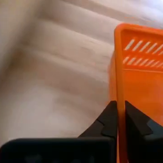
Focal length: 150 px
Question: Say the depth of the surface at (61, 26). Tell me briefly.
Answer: The depth is 22.5 centimetres.

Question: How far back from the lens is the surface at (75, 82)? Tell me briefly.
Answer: It's roughly 20.1 centimetres from the lens.

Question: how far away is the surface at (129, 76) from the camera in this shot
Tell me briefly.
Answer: The surface at (129, 76) sits about 17.5 centimetres away.

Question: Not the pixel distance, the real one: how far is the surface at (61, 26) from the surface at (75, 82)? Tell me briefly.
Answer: I'd say 8.9 centimetres.

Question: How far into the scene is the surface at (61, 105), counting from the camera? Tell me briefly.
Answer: Somewhere near 19.5 centimetres.

